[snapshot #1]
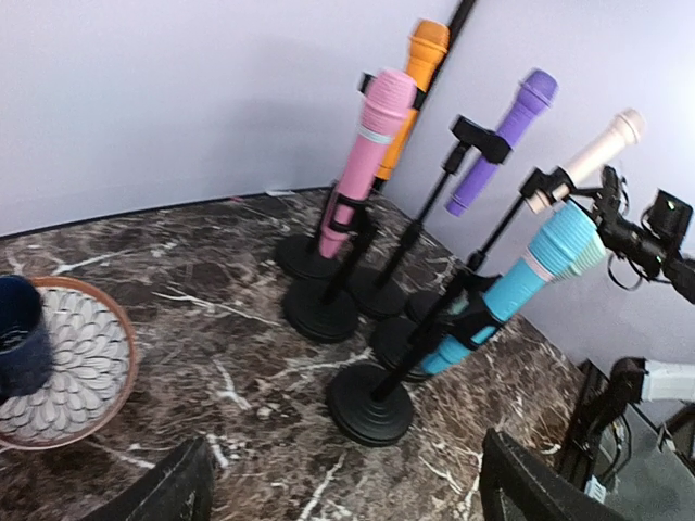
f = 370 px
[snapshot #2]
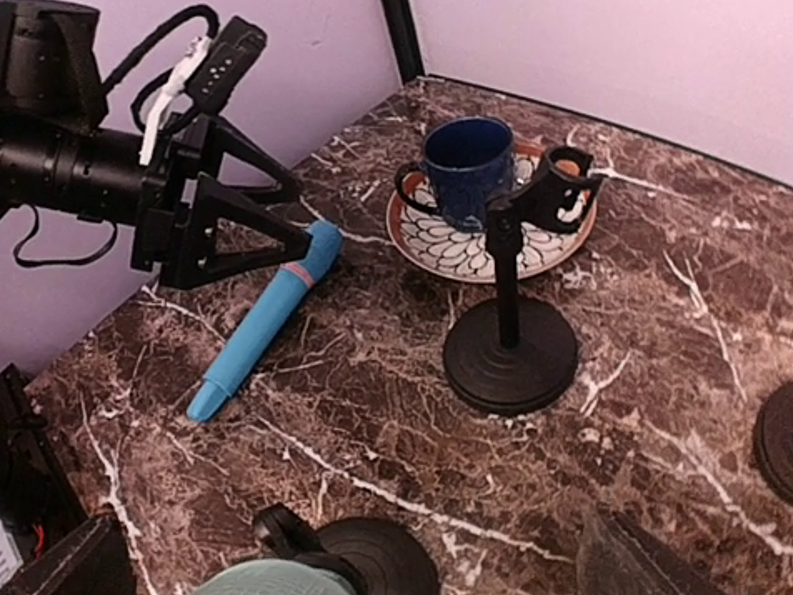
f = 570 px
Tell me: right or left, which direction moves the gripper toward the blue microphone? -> left
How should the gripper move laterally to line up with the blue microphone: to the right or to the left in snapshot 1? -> right
